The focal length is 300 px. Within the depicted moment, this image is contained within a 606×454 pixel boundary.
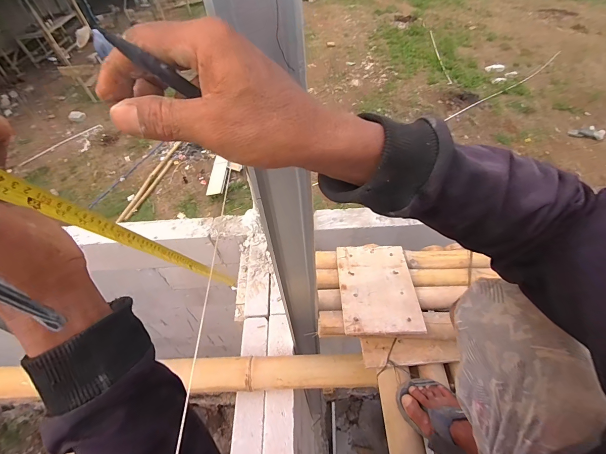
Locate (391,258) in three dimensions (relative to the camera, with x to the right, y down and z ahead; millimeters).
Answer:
(229, 80, 777)

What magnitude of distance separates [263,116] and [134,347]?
0.636 ft

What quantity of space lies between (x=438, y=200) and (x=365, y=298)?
0.52 m

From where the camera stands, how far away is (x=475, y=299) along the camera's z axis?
32.5cm

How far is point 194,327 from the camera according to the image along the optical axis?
6.305ft

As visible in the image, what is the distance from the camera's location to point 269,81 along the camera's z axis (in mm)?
158

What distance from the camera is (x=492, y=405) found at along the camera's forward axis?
1.051 ft

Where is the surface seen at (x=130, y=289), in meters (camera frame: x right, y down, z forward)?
(-0.800, 0.291, 1.391)

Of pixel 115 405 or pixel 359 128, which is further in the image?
pixel 115 405

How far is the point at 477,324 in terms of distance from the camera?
12.42 inches

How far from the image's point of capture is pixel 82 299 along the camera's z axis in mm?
202

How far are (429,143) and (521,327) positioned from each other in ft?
0.71

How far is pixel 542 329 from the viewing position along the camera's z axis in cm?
28.9

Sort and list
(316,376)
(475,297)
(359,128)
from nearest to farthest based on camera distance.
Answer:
(359,128), (475,297), (316,376)

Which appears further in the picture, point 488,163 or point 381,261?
point 381,261

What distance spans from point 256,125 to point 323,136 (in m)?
0.04

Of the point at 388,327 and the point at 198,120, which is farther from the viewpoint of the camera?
the point at 388,327

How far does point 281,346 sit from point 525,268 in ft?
2.43

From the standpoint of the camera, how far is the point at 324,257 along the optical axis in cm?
80.6

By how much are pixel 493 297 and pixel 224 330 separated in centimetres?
212.3

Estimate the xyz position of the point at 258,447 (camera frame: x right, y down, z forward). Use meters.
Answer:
(-0.109, 0.540, 0.735)

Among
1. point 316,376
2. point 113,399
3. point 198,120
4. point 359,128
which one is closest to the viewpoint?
point 198,120

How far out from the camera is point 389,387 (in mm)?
666
